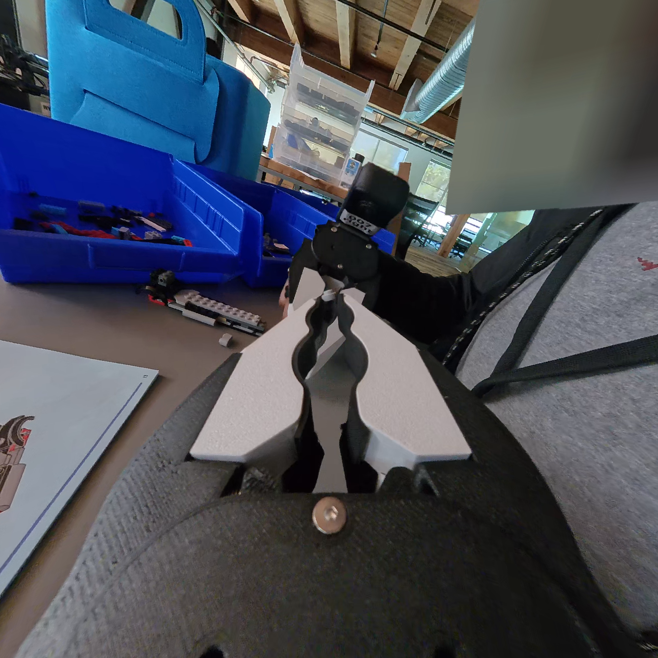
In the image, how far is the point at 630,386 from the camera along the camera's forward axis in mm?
173

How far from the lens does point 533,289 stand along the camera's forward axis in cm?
26.4

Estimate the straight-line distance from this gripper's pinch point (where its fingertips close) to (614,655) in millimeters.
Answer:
135

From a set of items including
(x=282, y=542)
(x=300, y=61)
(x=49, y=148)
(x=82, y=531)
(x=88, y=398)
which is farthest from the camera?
(x=300, y=61)

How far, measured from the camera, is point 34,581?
109 millimetres

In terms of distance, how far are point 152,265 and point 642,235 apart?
0.422 metres

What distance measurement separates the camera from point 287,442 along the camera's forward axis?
0.069 meters

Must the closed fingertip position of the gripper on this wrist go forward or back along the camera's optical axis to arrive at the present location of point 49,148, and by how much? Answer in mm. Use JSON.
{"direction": "forward", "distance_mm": 228}

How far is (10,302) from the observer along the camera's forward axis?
0.724 ft

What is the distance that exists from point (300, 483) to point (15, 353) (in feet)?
0.684

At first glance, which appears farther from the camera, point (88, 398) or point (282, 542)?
point (88, 398)

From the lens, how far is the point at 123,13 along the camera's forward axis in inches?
16.59

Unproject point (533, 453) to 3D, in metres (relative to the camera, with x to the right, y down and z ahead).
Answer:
(0.146, 0.089, 0.197)

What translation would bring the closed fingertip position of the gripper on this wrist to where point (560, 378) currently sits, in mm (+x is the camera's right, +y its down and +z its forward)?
(173, 53, 54)

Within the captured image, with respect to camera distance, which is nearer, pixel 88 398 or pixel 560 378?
pixel 88 398

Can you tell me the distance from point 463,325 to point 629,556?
0.864ft

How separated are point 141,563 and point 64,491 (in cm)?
13.9

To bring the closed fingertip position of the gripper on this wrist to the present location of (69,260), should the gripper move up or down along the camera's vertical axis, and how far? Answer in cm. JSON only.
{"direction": "up", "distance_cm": 4.4}

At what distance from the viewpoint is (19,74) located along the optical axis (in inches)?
92.20

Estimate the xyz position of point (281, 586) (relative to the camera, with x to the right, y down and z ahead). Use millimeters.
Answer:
(-7, 39, 42)

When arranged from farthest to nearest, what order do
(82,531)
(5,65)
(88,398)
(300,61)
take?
(5,65) > (300,61) > (88,398) > (82,531)

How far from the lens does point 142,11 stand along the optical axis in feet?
13.942

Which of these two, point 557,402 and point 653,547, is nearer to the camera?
point 653,547

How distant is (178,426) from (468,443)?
0.072 meters

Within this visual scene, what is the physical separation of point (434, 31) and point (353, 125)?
457.4 centimetres

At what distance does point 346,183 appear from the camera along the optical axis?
1.550 m

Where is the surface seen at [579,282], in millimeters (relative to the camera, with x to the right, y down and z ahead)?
(208, -38, 230)
